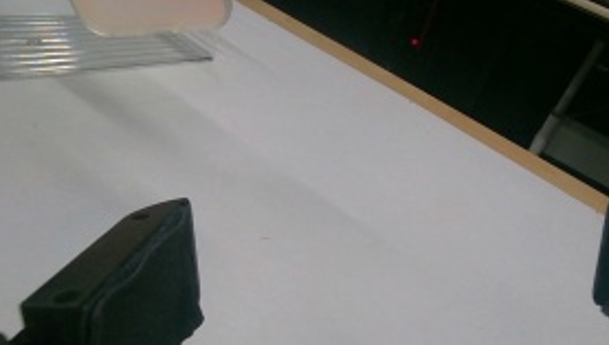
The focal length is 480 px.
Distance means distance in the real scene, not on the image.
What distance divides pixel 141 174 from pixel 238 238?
0.226 feet

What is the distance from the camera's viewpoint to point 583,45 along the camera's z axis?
1464mm

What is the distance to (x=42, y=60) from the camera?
0.352m

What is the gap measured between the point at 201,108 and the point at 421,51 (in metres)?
1.808

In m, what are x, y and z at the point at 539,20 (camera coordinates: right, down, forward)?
(0.807, -0.521, 1.580)

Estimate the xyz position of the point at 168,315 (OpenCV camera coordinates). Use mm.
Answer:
(-22, 23, 79)

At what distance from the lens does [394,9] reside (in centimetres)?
186.2

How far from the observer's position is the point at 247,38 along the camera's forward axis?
0.498 meters

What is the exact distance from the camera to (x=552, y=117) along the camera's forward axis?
5.142 ft

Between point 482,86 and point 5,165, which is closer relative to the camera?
point 5,165

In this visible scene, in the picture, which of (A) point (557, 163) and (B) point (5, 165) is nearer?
(B) point (5, 165)

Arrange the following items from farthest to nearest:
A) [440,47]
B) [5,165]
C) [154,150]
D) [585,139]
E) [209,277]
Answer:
1. [440,47]
2. [585,139]
3. [154,150]
4. [5,165]
5. [209,277]

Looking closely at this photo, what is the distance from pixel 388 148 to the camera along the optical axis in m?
0.377

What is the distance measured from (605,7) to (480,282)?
130.8 cm

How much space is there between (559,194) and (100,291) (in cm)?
40.7

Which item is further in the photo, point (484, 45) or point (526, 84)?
point (484, 45)

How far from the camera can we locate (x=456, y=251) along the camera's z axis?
0.285m

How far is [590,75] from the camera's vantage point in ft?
4.948

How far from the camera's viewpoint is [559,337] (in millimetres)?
243

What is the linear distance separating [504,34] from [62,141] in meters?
1.728

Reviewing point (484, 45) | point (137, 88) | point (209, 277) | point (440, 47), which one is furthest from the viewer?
point (440, 47)

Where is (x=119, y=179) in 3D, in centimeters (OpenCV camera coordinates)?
(-9.8, 0.4, 26.7)

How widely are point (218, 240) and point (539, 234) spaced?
0.742 ft
